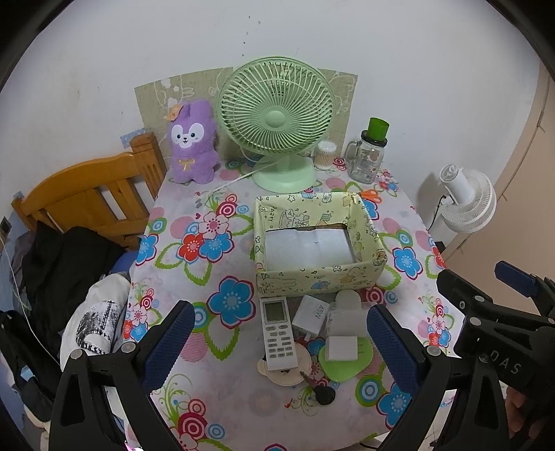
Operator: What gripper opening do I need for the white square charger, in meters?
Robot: 0.046
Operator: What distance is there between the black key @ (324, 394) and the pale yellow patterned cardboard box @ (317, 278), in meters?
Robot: 0.185
